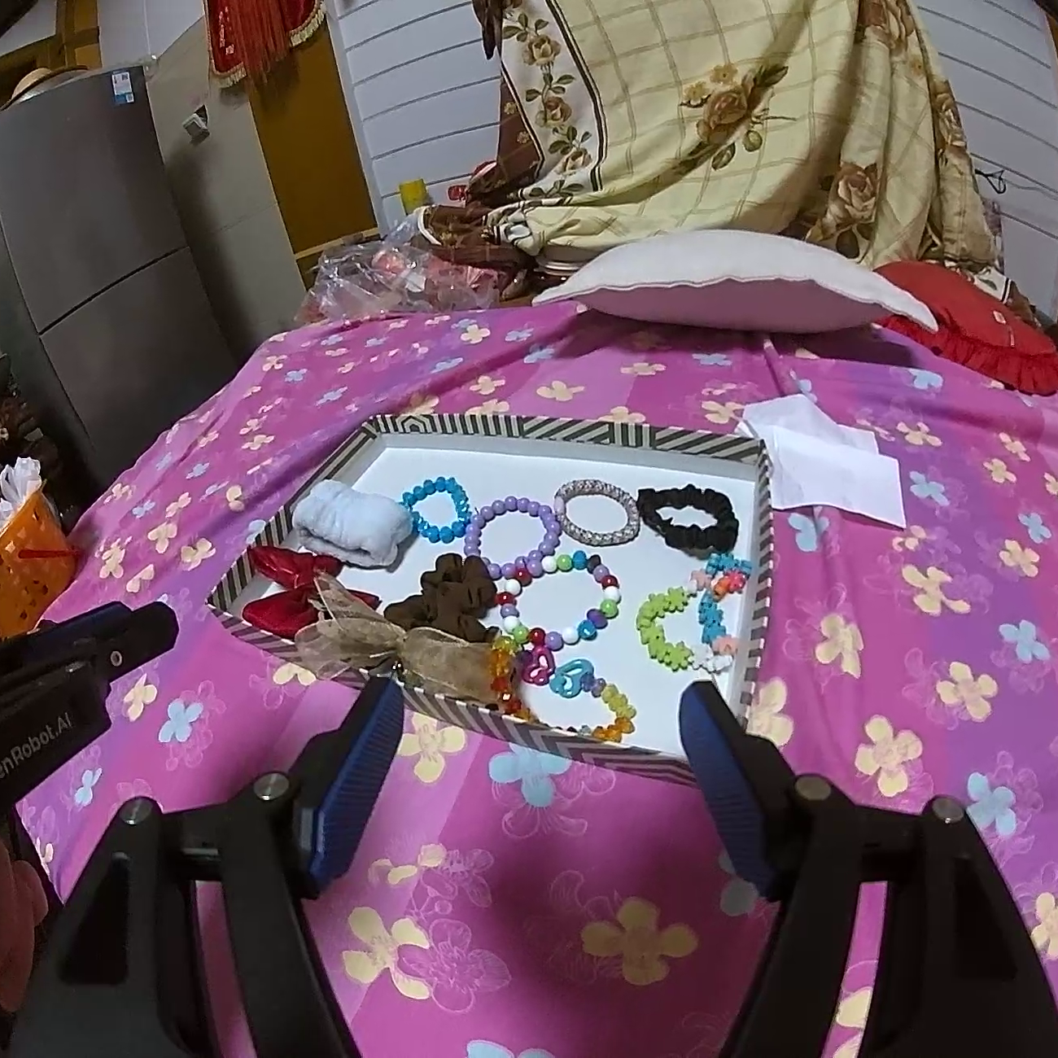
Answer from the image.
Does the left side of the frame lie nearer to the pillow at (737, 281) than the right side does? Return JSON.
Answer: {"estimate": "no"}
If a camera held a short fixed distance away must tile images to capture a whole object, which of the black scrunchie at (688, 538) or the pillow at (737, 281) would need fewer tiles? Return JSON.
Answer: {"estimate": "the black scrunchie"}
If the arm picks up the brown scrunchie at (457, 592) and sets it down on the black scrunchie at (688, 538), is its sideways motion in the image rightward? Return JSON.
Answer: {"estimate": "yes"}
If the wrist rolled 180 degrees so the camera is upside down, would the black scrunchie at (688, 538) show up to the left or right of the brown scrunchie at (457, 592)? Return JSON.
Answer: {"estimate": "left"}
